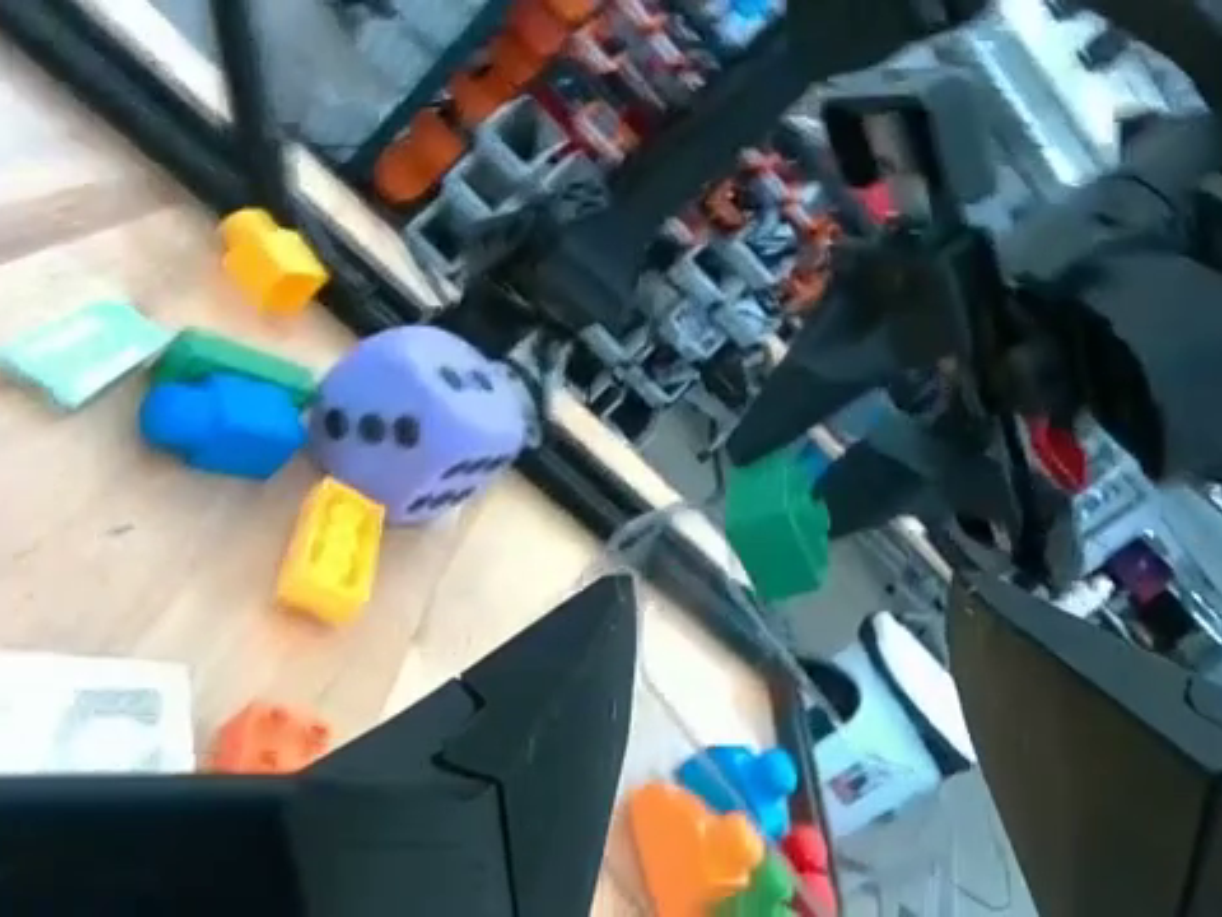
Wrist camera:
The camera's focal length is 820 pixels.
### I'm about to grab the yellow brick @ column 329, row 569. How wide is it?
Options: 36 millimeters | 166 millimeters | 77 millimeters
36 millimeters

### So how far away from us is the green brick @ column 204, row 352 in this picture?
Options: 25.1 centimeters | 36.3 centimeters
36.3 centimeters

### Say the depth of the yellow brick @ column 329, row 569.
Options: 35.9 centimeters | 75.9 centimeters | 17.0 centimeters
35.9 centimeters

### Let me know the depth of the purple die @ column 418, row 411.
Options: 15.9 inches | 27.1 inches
15.9 inches

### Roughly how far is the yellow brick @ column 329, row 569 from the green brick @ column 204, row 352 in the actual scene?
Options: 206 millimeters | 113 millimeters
113 millimeters

